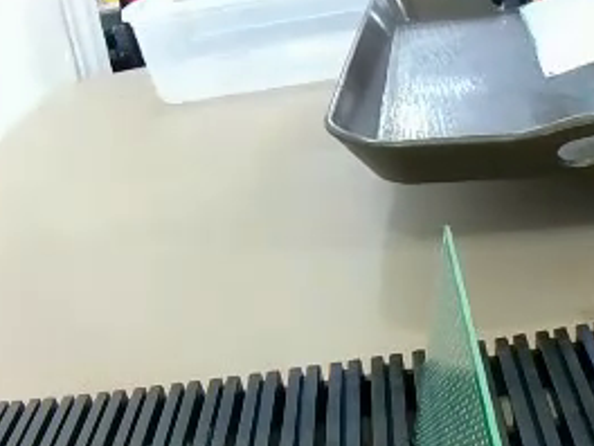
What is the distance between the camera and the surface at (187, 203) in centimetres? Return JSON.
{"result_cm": 55.4}
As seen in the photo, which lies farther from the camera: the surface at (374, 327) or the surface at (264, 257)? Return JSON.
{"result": "surface at (264, 257)"}
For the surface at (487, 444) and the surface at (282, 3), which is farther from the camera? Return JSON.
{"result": "surface at (282, 3)"}
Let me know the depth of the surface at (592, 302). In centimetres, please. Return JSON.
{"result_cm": 34.1}
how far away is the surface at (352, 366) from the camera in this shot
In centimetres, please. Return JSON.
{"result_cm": 30.2}
